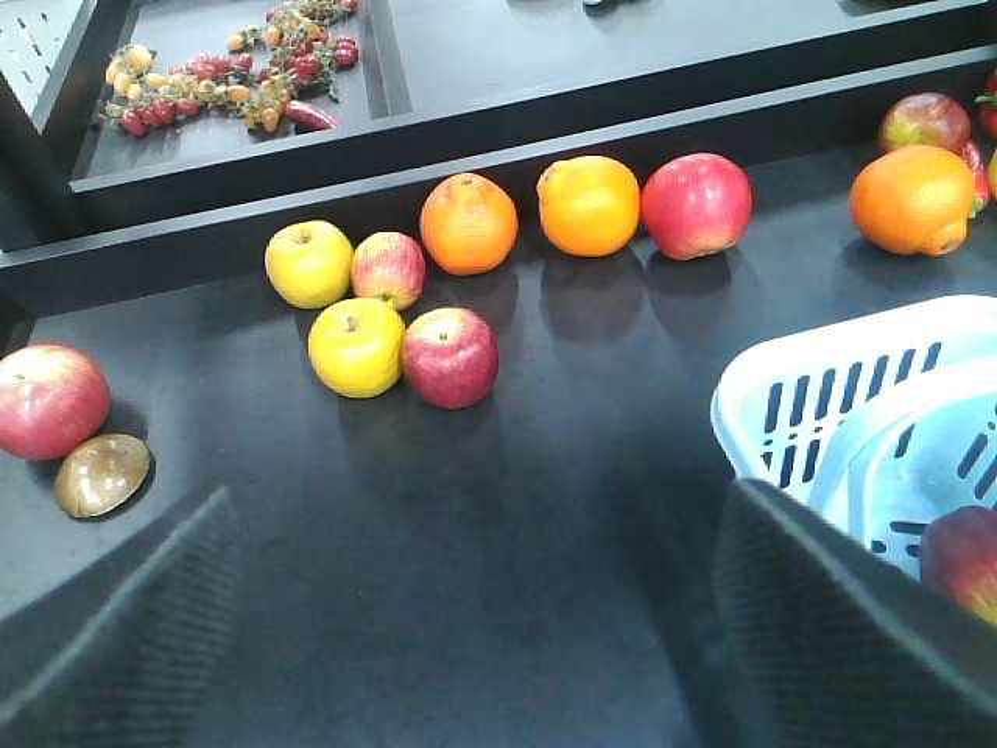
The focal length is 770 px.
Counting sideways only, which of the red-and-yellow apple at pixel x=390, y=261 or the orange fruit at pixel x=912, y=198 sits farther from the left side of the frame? the orange fruit
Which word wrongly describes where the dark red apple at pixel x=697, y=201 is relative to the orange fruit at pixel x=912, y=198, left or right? right
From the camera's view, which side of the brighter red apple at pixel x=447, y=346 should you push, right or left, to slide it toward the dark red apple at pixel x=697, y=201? left
